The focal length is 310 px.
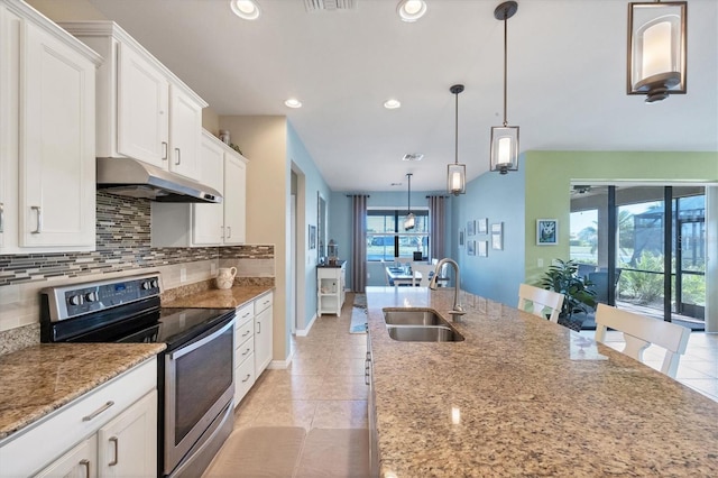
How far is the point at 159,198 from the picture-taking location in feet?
7.12

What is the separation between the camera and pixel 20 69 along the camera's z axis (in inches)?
44.1

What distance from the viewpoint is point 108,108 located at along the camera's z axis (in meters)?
1.51

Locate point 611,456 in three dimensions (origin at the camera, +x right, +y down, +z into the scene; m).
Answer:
(0.53, 0.46, 0.64)

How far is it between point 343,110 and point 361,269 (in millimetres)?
5314

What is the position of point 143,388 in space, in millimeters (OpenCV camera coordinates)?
(-955, 662, 1356)

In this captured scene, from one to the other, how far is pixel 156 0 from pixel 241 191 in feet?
5.40

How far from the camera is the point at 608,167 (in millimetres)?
4445

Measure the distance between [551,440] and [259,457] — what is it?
1900 millimetres

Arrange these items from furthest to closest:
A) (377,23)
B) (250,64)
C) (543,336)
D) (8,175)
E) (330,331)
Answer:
(330,331), (250,64), (377,23), (543,336), (8,175)

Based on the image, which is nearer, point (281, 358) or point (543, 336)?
point (543, 336)

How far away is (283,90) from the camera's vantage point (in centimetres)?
272

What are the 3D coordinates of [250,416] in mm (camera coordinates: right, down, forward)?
(-847, 1391, 2398)

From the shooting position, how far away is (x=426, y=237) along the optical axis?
8344 mm

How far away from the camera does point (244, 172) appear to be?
3195mm

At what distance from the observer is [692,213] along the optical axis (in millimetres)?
4652

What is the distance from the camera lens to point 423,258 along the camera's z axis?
7.88 m

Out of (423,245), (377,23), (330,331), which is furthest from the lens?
(423,245)

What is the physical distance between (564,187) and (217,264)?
15.5ft

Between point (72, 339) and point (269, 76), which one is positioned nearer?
point (72, 339)

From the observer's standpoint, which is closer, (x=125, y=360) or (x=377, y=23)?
(x=125, y=360)

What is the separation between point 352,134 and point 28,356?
3.36 meters

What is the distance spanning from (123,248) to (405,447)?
7.24 ft
